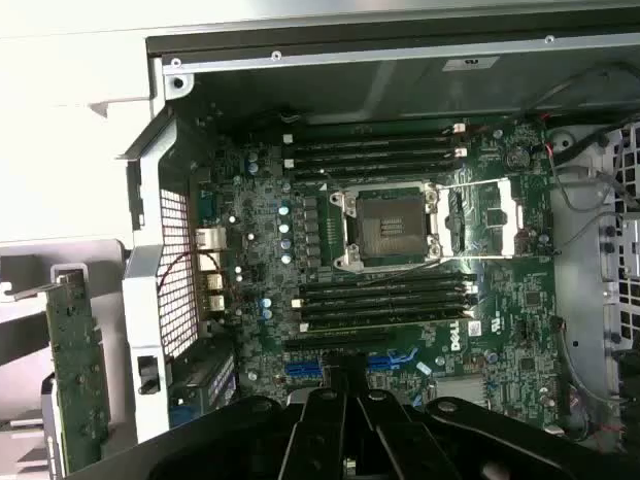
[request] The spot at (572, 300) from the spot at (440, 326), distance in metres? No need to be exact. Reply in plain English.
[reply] Roughly 0.13 m.
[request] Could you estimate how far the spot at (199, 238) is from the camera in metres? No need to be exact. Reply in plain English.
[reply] 0.32 m.
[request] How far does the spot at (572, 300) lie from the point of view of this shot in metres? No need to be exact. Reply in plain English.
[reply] The spot at (572, 300) sits about 0.37 m away.
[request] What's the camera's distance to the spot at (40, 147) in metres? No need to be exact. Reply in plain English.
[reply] About 0.37 m from the camera.
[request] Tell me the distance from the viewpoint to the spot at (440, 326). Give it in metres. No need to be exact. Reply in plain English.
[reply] Approximately 0.35 m.
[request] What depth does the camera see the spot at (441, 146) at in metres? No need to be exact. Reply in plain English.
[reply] Around 0.35 m.
